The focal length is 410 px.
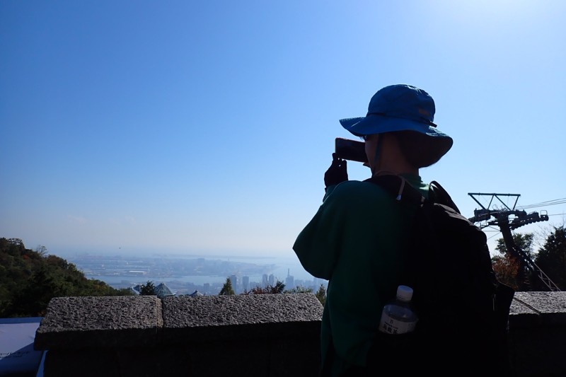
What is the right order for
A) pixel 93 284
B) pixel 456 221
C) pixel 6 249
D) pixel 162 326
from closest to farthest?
pixel 456 221, pixel 162 326, pixel 93 284, pixel 6 249

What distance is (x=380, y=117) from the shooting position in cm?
162

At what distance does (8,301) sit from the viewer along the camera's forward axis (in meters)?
5.45

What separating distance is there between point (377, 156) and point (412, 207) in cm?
27

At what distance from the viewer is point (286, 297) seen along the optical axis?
2695 millimetres

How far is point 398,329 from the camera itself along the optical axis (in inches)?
49.6

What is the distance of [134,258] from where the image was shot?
62750mm

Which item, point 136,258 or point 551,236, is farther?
point 136,258

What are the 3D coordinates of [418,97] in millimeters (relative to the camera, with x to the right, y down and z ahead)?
(544, -367, 1640)

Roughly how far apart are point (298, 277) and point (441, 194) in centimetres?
4599

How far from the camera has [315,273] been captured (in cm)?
146

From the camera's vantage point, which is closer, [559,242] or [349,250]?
[349,250]

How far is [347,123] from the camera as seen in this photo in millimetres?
1747

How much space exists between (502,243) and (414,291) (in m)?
28.9

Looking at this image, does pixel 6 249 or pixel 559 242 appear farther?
pixel 559 242

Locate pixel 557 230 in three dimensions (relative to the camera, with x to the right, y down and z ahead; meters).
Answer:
(15.31, 2.33, 22.80)

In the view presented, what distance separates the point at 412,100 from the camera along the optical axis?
1618 mm

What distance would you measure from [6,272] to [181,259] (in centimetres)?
7025

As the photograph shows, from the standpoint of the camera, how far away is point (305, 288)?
28.5 feet

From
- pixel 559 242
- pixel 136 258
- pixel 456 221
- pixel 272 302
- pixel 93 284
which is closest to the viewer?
pixel 456 221

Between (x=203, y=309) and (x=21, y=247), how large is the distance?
45.4 ft

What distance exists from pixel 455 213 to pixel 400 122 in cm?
40

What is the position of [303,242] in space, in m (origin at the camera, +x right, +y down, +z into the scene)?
(0.08, 0.19, 1.47)
